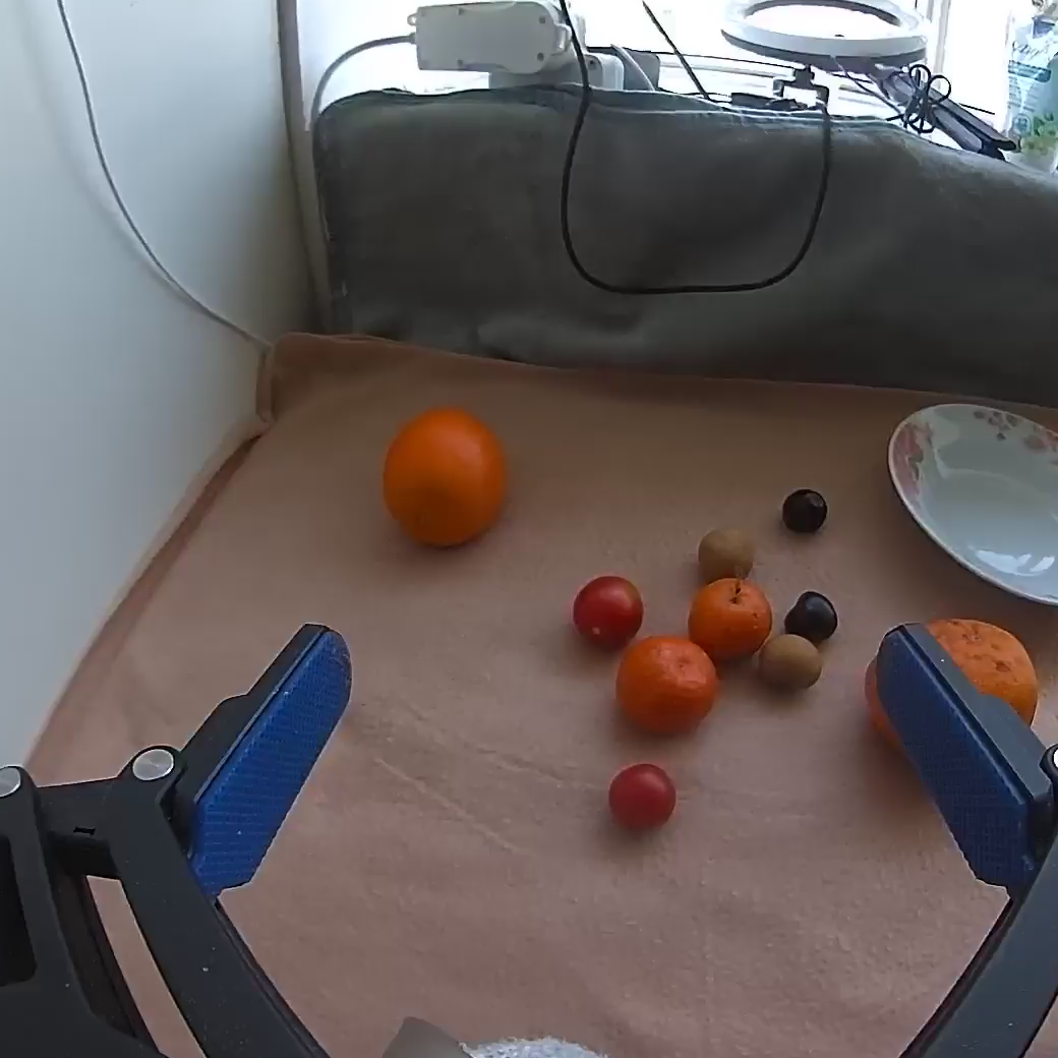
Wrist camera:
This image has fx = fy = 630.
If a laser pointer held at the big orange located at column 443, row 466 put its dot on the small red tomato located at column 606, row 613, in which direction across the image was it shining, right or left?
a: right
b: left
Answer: a
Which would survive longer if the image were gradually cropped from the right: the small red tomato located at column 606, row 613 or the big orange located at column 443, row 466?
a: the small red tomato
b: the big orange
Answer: b
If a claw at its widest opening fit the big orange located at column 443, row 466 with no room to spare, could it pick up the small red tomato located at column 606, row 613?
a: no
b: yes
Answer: b
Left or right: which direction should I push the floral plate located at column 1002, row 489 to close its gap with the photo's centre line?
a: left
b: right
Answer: a
